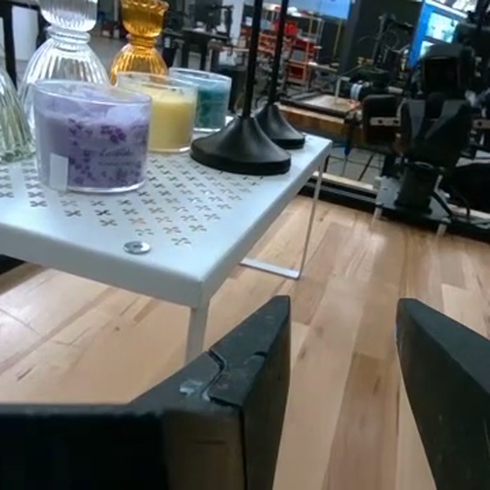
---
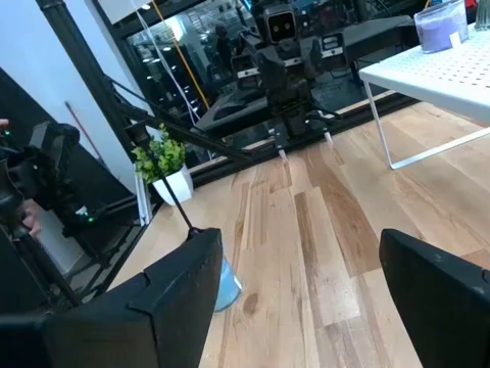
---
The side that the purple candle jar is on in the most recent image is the right.
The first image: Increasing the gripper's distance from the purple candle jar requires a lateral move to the right.
